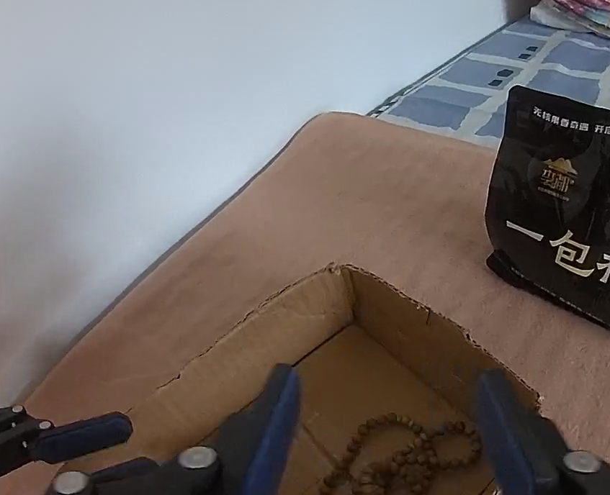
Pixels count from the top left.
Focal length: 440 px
the spot at [289, 25]/the spot at [165, 429] closer to camera = The spot at [165, 429]
the spot at [241, 32]/the spot at [336, 285] closer to camera = The spot at [336, 285]
the spot at [549, 63]/the spot at [595, 148] closer to camera = The spot at [595, 148]
Distance (the spot at [289, 25], the spot at [241, 32]) = 6.9 cm
the spot at [94, 404] z-depth = 33.4 cm
